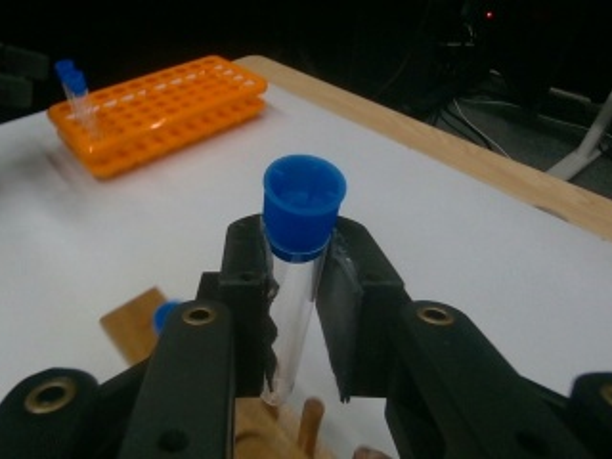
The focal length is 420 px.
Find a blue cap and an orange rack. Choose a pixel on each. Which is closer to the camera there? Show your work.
Blue cap: pixel (305, 182), depth ≈ 7.3 cm
Orange rack: pixel (157, 111), depth ≈ 46.9 cm
Comparison: 7.3 < 46.9
Answer: blue cap
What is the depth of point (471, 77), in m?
1.886
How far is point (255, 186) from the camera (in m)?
0.440
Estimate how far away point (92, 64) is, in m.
1.088
